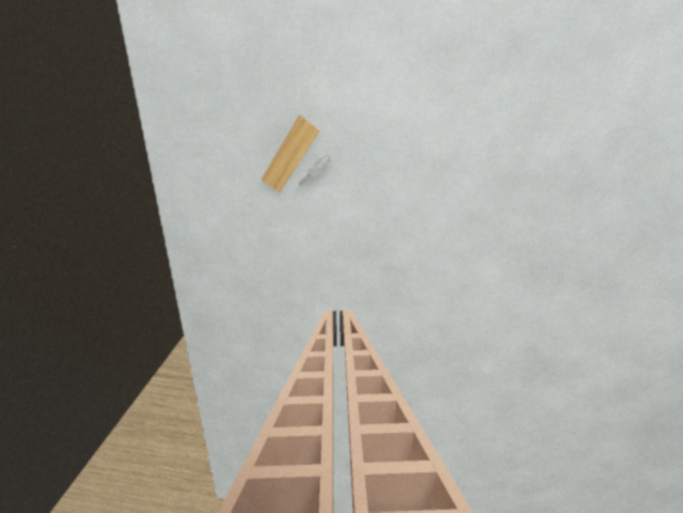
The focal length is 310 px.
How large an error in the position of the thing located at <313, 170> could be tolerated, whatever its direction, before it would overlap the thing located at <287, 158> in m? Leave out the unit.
0.010
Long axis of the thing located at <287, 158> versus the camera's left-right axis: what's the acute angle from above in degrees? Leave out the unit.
54
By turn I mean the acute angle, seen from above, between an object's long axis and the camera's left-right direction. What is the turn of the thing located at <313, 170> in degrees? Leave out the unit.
41
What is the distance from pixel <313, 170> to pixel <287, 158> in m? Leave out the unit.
0.029
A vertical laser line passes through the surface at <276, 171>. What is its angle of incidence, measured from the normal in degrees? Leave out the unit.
0
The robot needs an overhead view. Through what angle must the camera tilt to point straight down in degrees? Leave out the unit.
30
